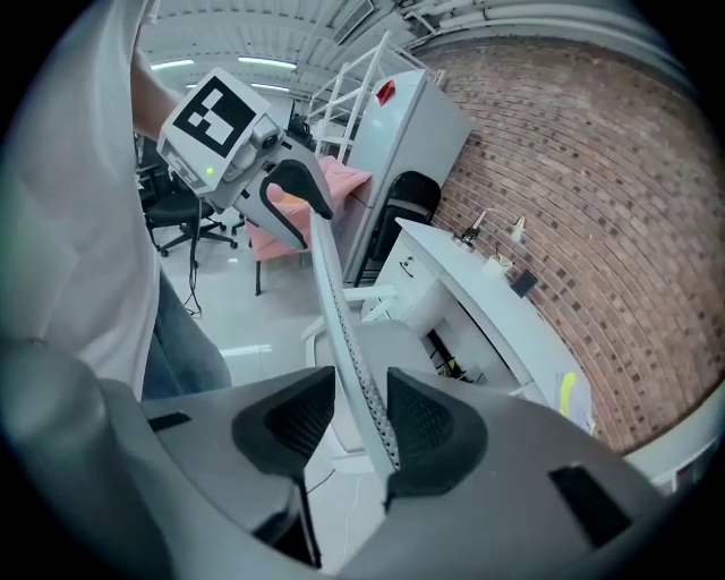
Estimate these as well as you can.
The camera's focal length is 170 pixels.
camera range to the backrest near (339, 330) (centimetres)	11.0
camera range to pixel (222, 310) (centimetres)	91.3
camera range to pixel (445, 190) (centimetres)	117.6
